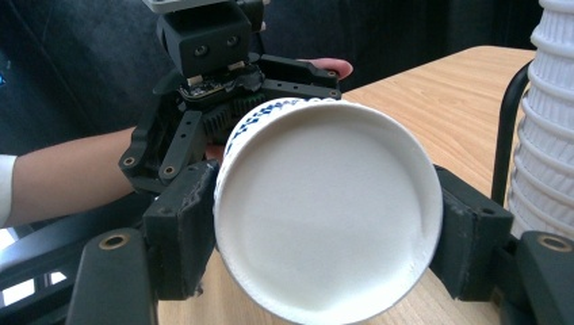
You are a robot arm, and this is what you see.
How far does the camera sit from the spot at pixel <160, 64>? Its depth is about 102.8 centimetres.
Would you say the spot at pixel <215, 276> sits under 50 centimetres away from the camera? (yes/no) Yes
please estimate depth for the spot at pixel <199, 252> Close to 7.5 centimetres.
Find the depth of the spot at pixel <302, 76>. Roughly 18.2 centimetres.
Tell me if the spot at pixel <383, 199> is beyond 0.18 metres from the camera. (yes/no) No
